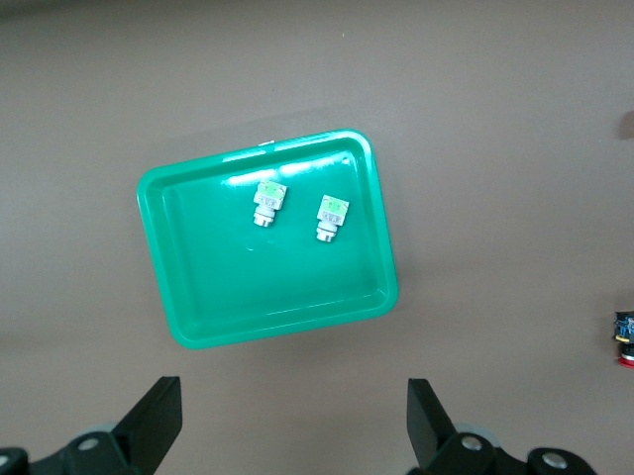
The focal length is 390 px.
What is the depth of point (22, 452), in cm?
10.0
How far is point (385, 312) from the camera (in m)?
0.54
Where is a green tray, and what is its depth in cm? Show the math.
Pixel: (239, 281)
Opposite edges: (152, 262), (384, 218)
Apparent size = √((384 − 152)² + (262 − 218)²) = 236 px
Real size ≈ 33.1 cm
Depth = focal length × real size / apparent size = 390 × 33.1 / 236 = 54.7 cm
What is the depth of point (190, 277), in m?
0.57
